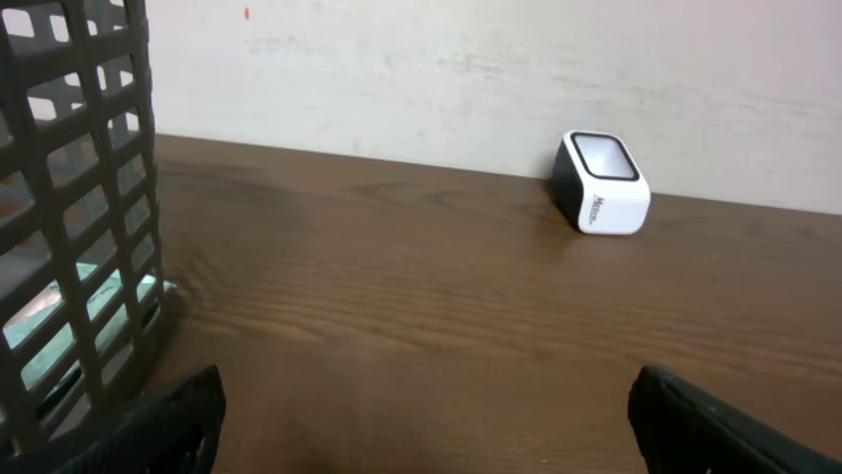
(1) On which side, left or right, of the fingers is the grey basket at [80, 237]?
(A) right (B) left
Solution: (B) left
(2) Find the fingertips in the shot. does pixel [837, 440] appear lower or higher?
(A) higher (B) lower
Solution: (B) lower
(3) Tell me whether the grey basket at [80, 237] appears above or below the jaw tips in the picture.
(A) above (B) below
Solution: (A) above
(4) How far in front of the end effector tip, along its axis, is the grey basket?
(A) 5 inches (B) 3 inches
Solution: (B) 3 inches
